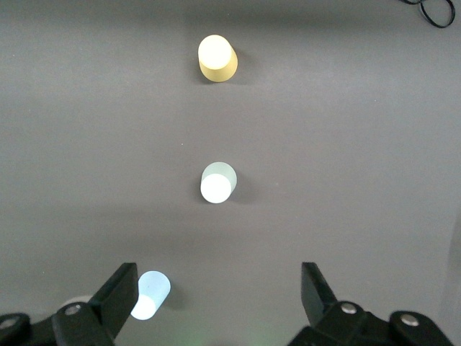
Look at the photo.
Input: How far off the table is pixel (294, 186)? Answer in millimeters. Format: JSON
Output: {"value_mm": 0}
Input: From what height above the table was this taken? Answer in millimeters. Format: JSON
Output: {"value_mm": 582}
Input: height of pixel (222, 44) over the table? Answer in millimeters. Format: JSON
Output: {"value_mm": 92}
